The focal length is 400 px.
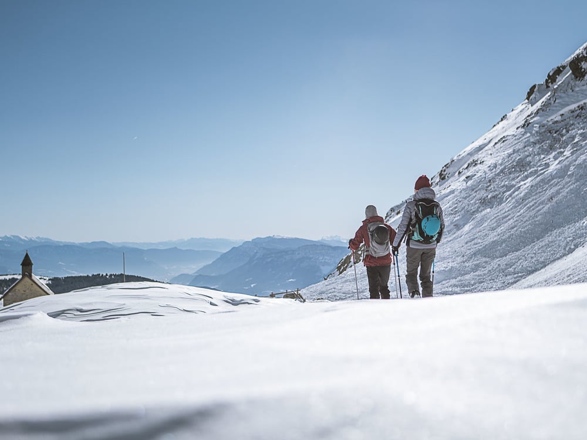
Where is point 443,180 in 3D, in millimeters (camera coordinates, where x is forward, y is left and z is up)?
(30188, -11406, 2969)

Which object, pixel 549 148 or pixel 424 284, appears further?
pixel 549 148

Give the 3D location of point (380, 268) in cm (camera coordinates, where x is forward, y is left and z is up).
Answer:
(772, -168, -94)

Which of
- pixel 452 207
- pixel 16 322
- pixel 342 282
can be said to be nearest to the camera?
pixel 16 322

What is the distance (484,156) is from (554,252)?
15325 mm

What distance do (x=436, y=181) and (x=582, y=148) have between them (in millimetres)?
14940

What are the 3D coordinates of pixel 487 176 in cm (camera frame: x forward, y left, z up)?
(2152, -1052, 237)

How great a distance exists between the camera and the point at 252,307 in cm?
574

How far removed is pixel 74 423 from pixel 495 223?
1736cm

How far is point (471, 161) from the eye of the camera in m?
27.7

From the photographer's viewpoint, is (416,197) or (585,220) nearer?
(416,197)

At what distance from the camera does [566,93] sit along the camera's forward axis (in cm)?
2575

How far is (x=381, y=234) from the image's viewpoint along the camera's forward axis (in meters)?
7.43

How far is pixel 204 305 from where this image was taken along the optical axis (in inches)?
207

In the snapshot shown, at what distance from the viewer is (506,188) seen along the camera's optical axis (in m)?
18.8

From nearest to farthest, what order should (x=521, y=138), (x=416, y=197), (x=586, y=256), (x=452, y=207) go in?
(x=416, y=197)
(x=586, y=256)
(x=452, y=207)
(x=521, y=138)

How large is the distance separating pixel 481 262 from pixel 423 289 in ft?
22.8

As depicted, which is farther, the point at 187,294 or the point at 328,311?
the point at 187,294

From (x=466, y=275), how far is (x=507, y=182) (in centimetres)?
889

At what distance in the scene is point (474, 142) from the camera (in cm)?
3556

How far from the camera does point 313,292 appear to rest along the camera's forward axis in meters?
14.6

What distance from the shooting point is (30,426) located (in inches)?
37.5

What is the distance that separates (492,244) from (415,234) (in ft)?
28.0
